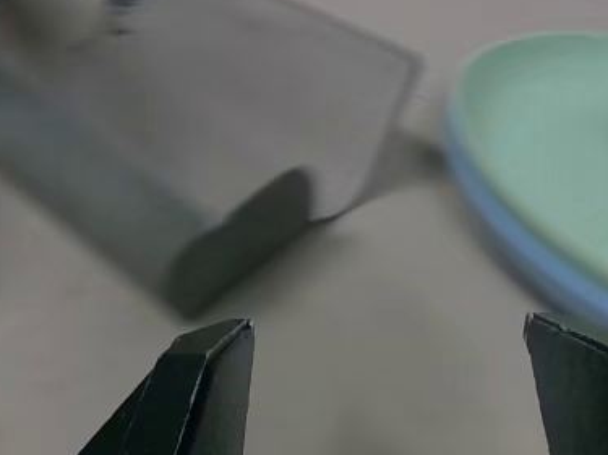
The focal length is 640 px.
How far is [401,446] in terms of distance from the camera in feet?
0.469

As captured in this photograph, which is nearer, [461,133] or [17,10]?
[461,133]

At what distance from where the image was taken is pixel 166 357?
77 millimetres

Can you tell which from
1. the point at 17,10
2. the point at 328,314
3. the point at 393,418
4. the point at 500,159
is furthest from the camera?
the point at 17,10

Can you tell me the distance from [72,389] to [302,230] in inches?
3.14

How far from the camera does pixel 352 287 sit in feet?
0.596

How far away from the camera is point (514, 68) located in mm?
242

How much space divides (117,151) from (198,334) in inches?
3.81

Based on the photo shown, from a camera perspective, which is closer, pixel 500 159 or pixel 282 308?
pixel 282 308

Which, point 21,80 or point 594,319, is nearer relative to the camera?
point 594,319

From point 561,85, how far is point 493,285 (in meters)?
0.106

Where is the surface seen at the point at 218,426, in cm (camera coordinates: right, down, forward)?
(-1.0, 2.4, 7.5)

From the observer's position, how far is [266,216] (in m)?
0.172

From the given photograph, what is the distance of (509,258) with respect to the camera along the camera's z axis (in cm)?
19.7

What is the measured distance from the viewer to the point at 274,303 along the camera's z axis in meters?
0.175

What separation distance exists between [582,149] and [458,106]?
0.202ft

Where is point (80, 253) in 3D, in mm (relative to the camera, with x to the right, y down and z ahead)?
(-63, 8, 181)

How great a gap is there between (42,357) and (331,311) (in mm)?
74

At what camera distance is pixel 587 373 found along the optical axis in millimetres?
80

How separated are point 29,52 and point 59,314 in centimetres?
14.3

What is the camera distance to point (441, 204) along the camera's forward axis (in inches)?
8.41

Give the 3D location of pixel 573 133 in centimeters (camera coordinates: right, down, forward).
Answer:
(10.1, -3.5, 23.9)

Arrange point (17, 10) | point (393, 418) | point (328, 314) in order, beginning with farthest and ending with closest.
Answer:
point (17, 10), point (328, 314), point (393, 418)
